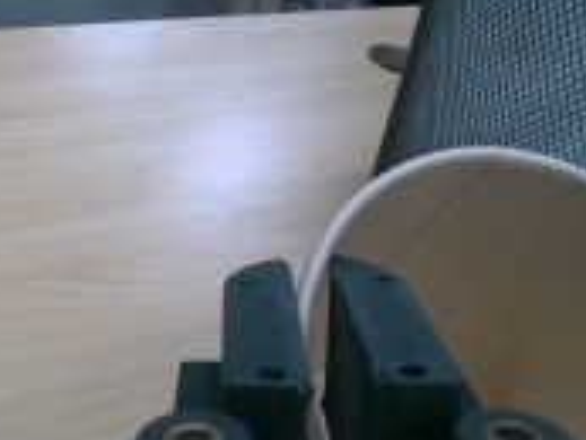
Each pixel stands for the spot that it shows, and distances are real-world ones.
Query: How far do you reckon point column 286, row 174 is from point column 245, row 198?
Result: 3.7 cm
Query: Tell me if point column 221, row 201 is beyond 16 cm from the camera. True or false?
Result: true
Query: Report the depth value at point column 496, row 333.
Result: 18.4 cm
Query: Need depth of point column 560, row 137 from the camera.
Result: 29.5 cm
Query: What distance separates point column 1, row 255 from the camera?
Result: 33.0 cm
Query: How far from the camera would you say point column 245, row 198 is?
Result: 40.7 cm
